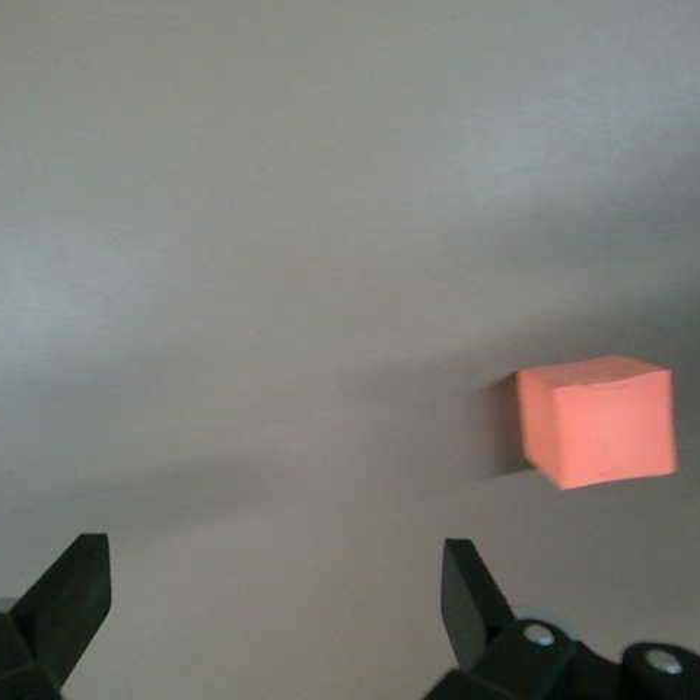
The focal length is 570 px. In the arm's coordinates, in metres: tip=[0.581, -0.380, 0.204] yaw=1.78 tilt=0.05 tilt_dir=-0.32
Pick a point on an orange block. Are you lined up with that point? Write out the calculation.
Orange block: at (597, 416)
Spot straight below the gripper: (304, 410)
Offset right in the image ≈ 0.162 m
Offset up in the image ≈ 0.008 m
Image right, in the arm's axes = (cos(yaw), sin(yaw)) = (cos(1.78), sin(1.78)) = (-0.208, 0.978)
Image up, in the arm's axes = (-sin(yaw), cos(yaw)) = (-0.978, -0.208)
Move = offset right × image right + offset up × image up = 0.162 × (-0.208, 0.978) + 0.008 × (-0.978, -0.208) = (-0.042, 0.157) m
Target = tip + move = (0.581, -0.380) + (-0.042, 0.157) = (0.539, -0.223) m
Distance to move = √((-0.042)² + 0.157²) = 0.163 m
Lined up (within 0.02 m)? 0.163 ≥ 0.02, so no
